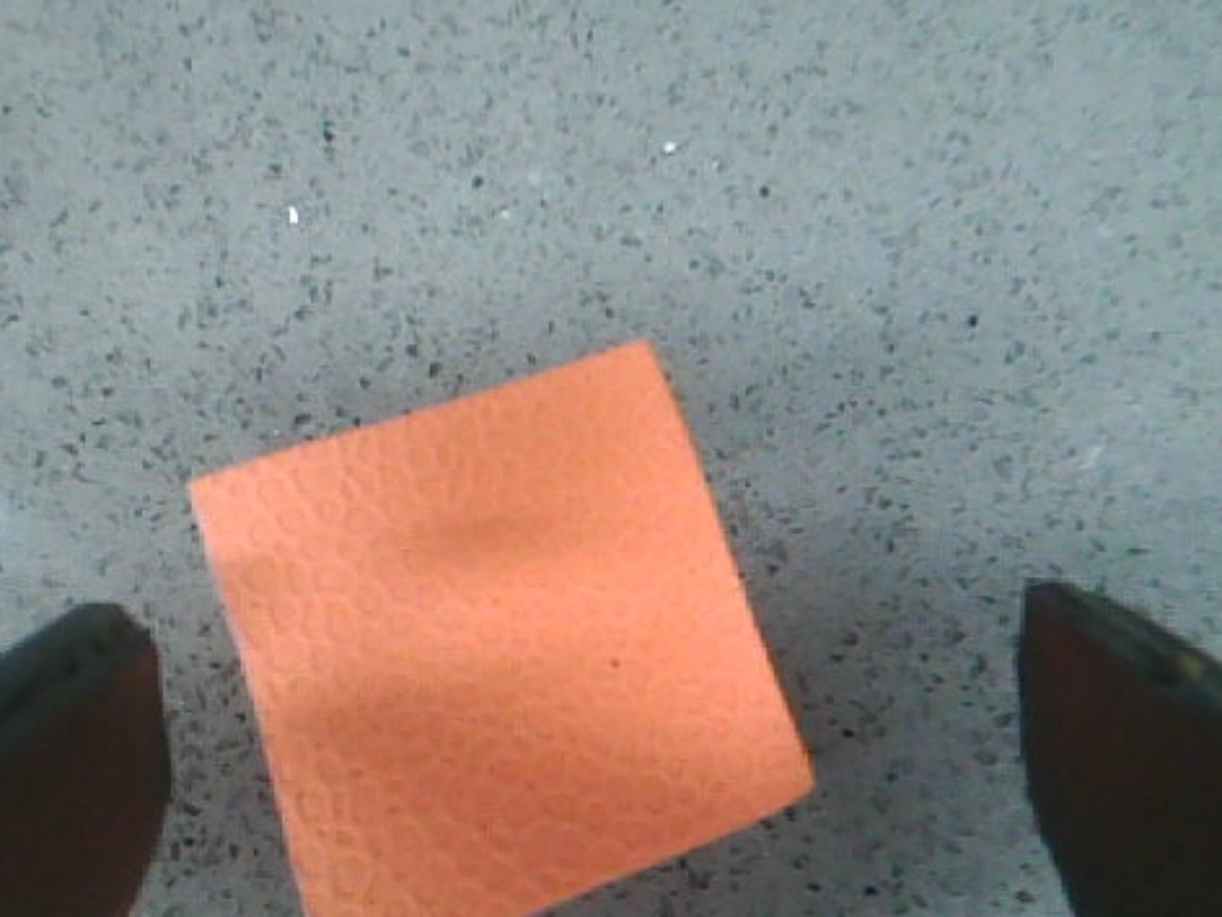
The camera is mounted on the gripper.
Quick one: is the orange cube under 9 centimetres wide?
yes
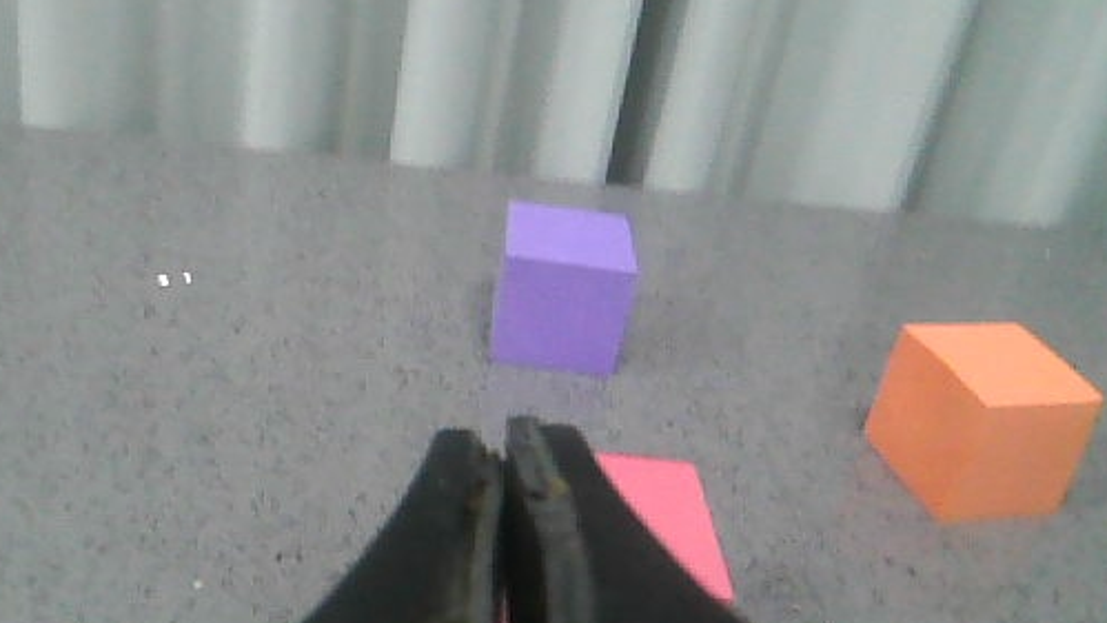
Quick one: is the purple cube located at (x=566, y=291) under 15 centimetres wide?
yes
